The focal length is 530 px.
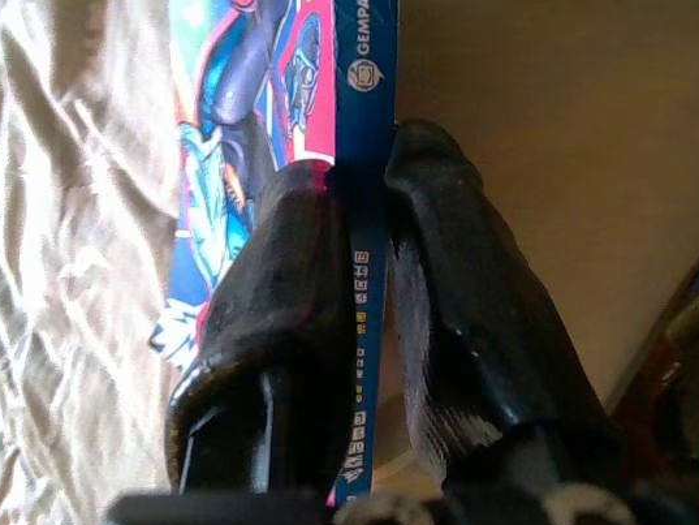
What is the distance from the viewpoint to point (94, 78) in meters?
0.246

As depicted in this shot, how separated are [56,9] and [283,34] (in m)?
0.195

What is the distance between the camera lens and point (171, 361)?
264mm

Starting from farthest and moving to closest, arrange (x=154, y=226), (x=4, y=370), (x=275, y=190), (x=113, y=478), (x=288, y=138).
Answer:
1. (x=4, y=370)
2. (x=113, y=478)
3. (x=154, y=226)
4. (x=288, y=138)
5. (x=275, y=190)

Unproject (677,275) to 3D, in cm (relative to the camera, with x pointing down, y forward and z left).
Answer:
(0.4, 14.5, -9.3)

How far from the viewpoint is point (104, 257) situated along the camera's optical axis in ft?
0.866

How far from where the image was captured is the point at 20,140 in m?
0.287

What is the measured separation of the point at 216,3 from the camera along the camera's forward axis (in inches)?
6.57

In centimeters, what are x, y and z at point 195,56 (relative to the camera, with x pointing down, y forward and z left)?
(-7.8, 19.2, 5.8)

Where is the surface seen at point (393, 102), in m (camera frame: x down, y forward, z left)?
(-0.025, 0.081, -0.007)

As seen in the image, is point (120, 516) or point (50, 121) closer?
point (120, 516)

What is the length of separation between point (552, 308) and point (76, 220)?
0.889ft

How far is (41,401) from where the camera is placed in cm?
33.1

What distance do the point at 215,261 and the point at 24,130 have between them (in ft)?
0.521

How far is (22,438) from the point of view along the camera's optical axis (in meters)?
0.354

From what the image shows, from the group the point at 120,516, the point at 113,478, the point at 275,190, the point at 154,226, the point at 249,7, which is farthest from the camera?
the point at 113,478

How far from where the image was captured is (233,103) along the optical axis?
16.9 centimetres

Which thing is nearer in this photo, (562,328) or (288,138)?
(562,328)

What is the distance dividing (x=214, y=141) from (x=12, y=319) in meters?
0.235

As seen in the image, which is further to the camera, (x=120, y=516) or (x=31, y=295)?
(x=31, y=295)

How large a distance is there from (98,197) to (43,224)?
0.056 metres

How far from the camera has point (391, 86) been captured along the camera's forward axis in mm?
80
